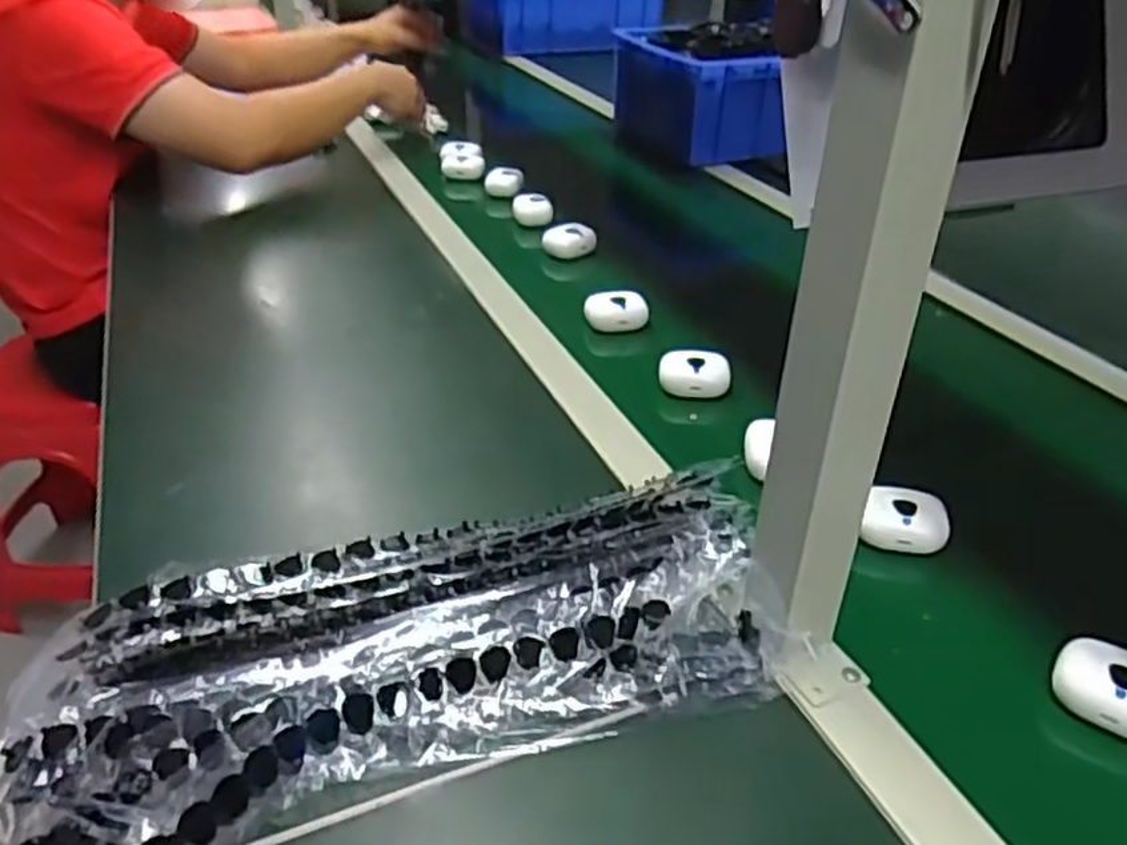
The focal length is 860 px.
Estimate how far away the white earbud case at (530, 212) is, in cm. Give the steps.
Edges: (512, 210), (553, 210)
True size ≈ 5.2 cm
Size in the image = 553 - 512 = 41 px
Depth = focal length * true size / size in the image = 860 * 5.2 / 41 = 109.1 cm
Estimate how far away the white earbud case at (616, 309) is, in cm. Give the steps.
Edges: (583, 313), (649, 309)
True size ≈ 6.4 cm
Size in the image = sqrt((649 - 583)^2 + (313 - 309)^2) = 66 px
Depth = focal length * true size / size in the image = 860 * 6.4 / 66 = 83.4 cm
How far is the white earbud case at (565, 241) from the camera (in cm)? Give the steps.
Edges: (541, 241), (597, 241)
True size ≈ 6.4 cm
Size in the image = 597 - 541 = 56 px
Depth = focal length * true size / size in the image = 860 * 6.4 / 56 = 98.3 cm
